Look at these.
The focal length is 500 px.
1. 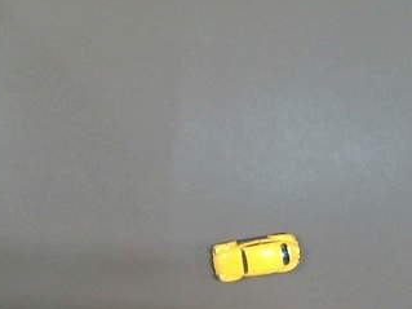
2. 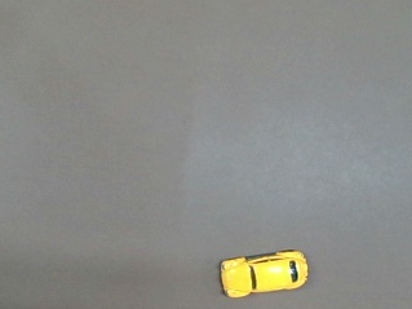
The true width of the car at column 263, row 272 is 42 millimeters.
